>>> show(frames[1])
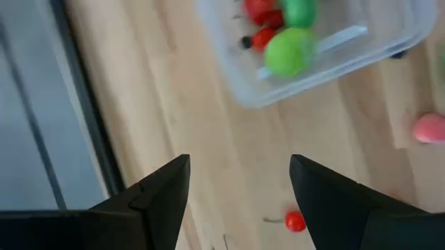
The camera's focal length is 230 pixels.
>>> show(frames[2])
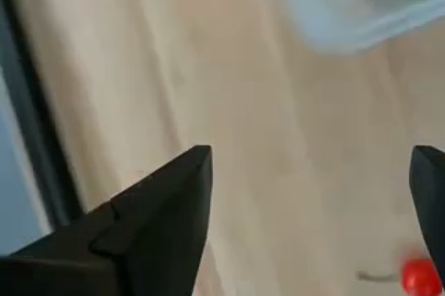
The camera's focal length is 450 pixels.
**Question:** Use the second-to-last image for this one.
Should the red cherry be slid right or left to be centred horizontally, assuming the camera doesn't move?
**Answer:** left

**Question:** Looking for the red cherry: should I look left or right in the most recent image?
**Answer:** right

